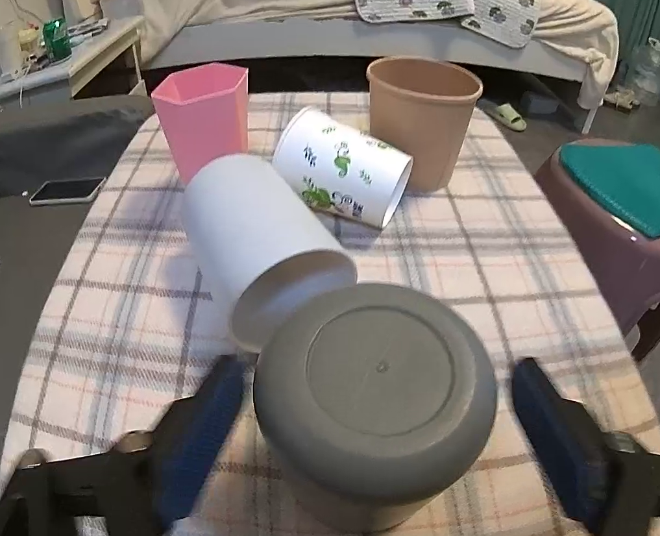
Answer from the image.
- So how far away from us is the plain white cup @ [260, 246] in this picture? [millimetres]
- Its depth is about 174 mm.
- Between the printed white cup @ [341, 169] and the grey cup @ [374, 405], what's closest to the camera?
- The grey cup is in front.
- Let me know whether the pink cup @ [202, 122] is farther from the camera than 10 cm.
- Yes.
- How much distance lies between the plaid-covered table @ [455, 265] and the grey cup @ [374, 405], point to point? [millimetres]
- I'd say 184 mm.
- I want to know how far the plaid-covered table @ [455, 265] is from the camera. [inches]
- 10.1 in from the camera.
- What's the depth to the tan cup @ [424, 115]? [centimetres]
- That's 25.6 cm.
